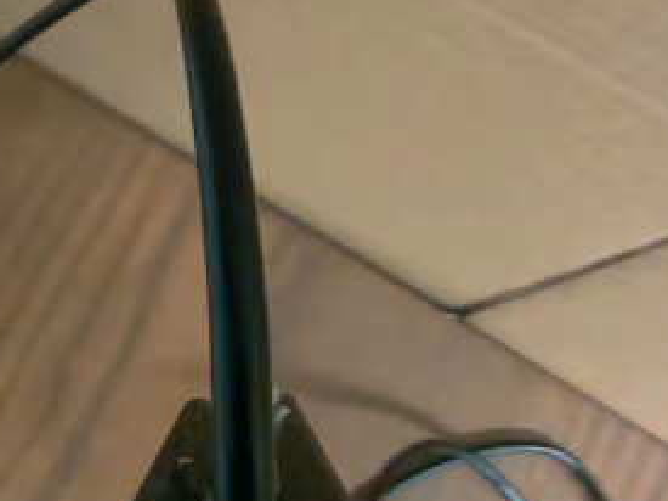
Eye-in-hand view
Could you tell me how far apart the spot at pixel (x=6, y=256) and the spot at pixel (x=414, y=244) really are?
approx. 0.155 meters
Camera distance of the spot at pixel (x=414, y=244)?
approx. 0.302 meters
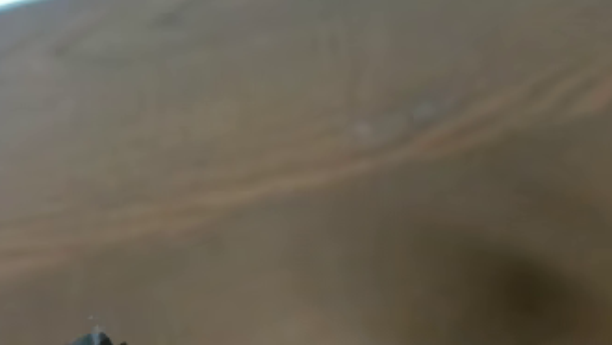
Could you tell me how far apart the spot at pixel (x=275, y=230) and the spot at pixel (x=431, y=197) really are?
approx. 0.108 meters
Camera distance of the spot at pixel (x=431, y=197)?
approx. 0.398 meters
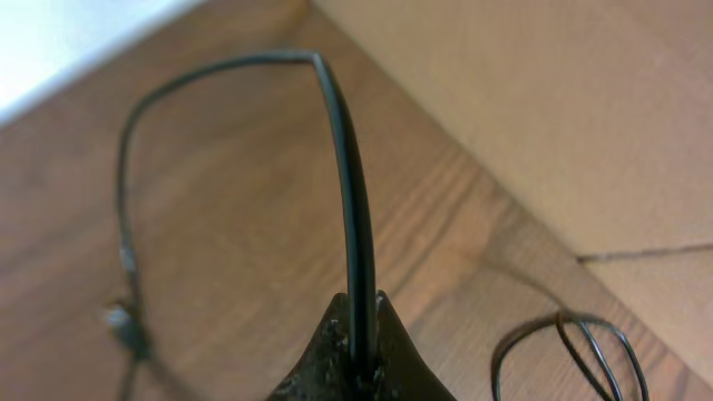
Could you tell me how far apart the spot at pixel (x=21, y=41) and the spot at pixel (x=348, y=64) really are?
approx. 0.241 meters
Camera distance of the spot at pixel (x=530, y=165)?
approx. 0.291 meters
